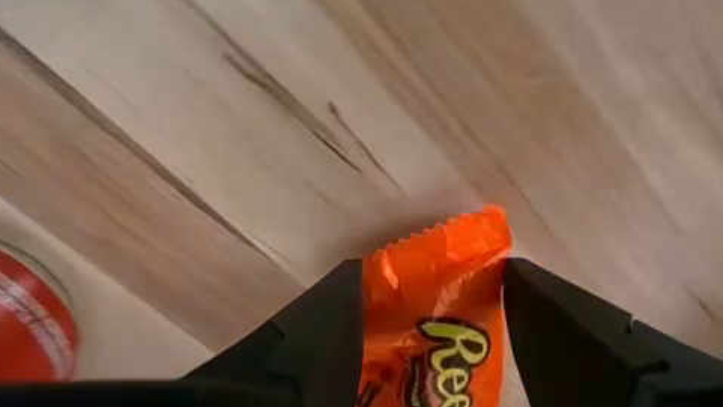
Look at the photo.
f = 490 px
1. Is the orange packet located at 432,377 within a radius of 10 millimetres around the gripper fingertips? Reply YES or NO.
NO
